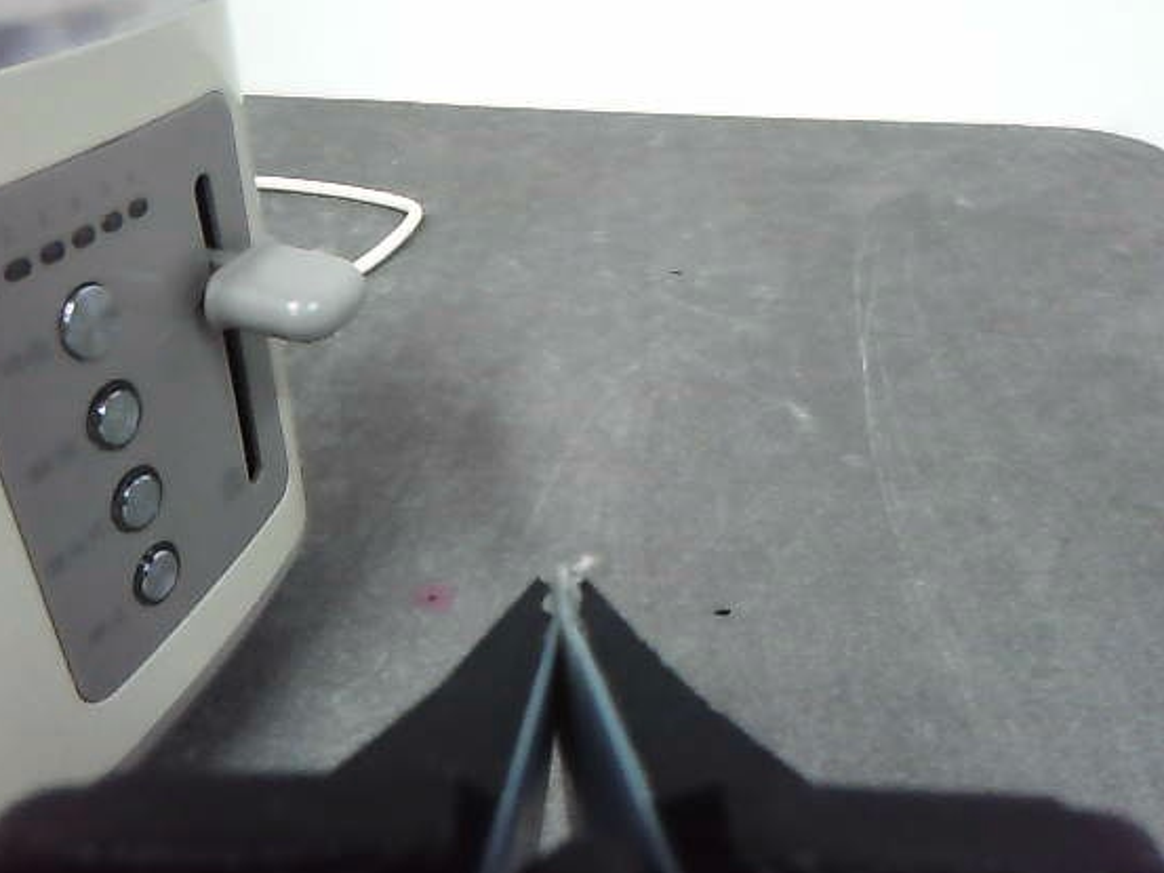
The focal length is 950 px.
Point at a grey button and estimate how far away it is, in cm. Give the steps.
Position in the image: (161, 564)
Endpoints: (153, 601), (161, 543)
Span in the image = √((161 - 153)² + (601 - 543)²) = 59 px
Real span ≈ 1.3 cm
Depth = focal length · real span / span in the image = 950 · 1.3 / 59 = 20.9 cm
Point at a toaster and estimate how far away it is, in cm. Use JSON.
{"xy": [99, 484], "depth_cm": 18.5}
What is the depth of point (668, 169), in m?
0.623
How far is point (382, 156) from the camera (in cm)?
62.3
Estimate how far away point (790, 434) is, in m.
0.374
